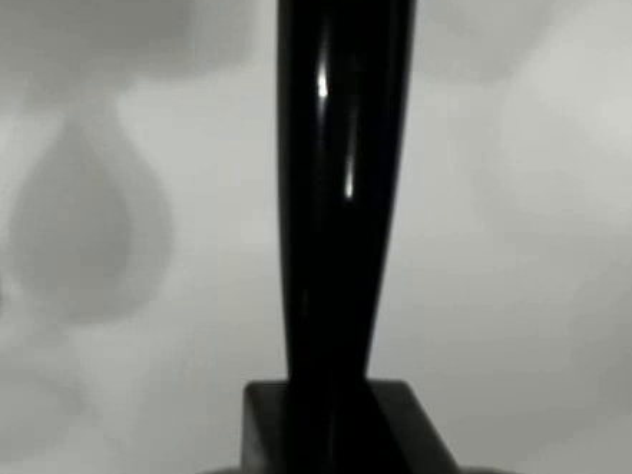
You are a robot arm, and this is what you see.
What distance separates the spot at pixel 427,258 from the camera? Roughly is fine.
44 cm
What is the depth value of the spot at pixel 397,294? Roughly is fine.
44 cm
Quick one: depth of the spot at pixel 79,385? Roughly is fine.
43 cm
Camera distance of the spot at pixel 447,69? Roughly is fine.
41 cm
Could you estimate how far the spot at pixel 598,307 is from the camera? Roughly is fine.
46 cm
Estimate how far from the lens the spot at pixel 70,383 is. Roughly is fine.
43 cm
